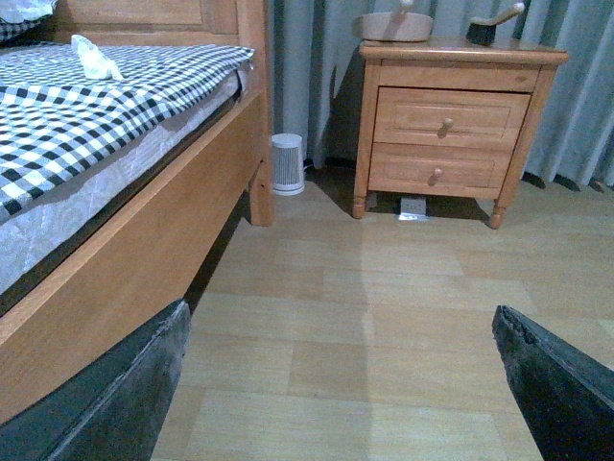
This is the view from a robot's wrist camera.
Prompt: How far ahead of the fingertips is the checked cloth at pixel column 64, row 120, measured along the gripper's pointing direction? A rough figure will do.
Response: 30 cm.

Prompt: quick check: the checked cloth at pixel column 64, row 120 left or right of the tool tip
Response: Left.

